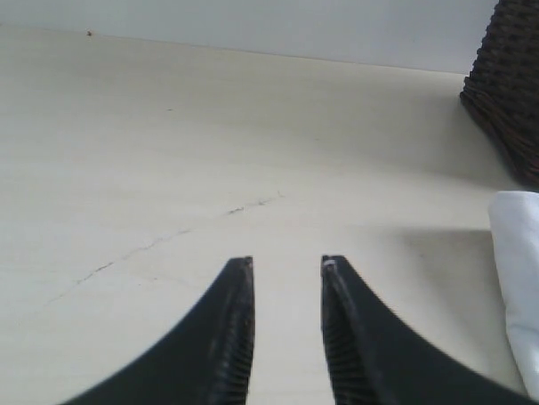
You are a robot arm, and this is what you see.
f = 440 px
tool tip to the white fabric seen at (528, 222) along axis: 193 millimeters
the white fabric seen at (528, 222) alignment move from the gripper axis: right by 180 millimeters, down by 78 millimeters
